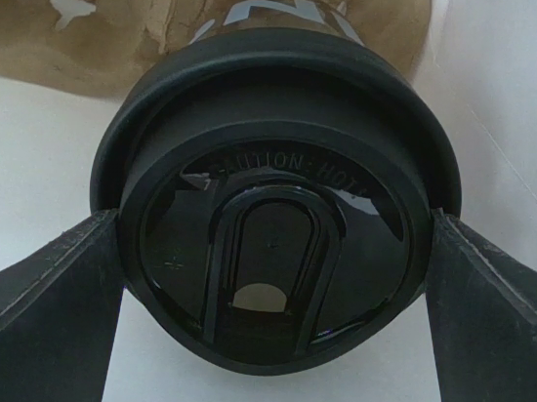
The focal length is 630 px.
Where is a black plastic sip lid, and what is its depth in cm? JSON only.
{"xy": [275, 174], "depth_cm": 13.6}
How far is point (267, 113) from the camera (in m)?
0.130
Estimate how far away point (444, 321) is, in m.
0.118
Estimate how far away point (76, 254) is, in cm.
11.1
